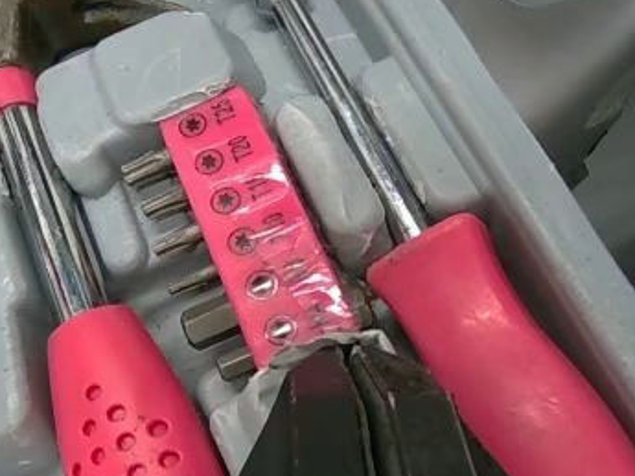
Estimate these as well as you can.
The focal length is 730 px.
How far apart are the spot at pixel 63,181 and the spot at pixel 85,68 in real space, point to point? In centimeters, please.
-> 2.0 centimeters.
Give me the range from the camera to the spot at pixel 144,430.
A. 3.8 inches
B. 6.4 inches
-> A.
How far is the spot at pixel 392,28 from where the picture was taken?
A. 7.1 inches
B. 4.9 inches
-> B.
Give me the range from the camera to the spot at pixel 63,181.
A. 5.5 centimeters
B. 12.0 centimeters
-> B.
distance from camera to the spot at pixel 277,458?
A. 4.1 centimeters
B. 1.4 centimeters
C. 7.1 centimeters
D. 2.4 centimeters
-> C.
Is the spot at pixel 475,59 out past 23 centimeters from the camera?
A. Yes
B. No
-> B.
